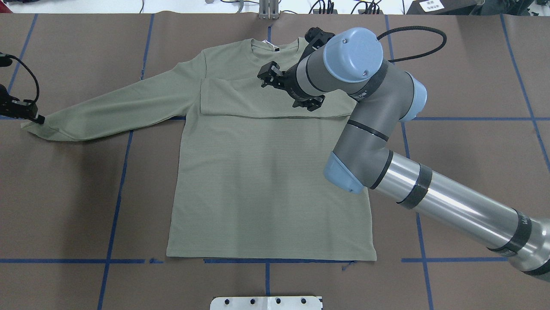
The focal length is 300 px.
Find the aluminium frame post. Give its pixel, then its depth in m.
(268, 9), 0.992 m
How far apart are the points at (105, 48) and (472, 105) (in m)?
1.182
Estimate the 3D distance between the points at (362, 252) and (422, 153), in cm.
33.5
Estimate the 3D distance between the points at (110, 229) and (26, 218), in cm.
22.3
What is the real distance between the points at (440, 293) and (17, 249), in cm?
105.7
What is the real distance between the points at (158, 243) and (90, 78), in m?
0.569
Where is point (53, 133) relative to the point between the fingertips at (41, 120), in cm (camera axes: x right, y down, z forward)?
1.3, 3.5, 2.7
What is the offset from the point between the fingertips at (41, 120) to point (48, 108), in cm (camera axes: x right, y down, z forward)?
-3.1, -4.2, 6.8
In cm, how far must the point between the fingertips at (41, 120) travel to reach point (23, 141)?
9.7
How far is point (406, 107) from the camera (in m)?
0.494
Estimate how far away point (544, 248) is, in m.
0.450
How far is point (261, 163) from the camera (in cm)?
83.6
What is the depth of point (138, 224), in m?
0.787
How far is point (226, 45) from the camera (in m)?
0.984
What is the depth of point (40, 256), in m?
0.754
